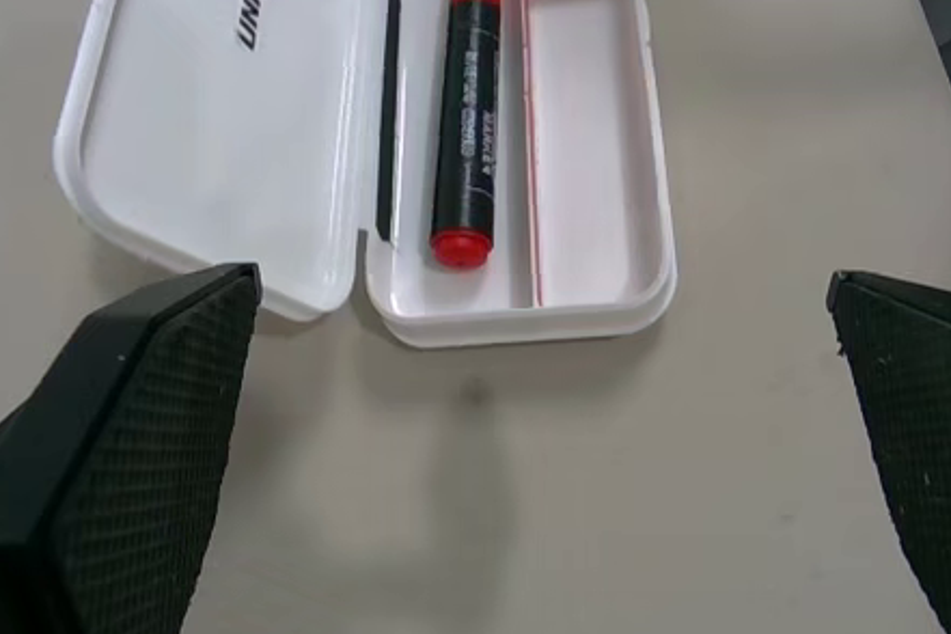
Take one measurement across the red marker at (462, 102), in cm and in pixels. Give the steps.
Physical span ≈ 1.7 cm
Opposite edges: (443, 102), (497, 104)
Span in pixels = √((497 - 443)² + (104 - 102)²) = 54 px
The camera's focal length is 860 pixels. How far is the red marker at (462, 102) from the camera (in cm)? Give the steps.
Distance from the camera = focal length · physical span / span in pixels = 860 · 1.7 / 54 = 27.1 cm
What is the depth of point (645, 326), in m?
0.237
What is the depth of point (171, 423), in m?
0.076
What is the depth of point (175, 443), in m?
0.077
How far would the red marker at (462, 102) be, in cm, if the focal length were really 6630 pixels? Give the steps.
Distance from the camera = focal length · physical span / span in pixels = 6630 · 1.7 / 54 = 208.7 cm
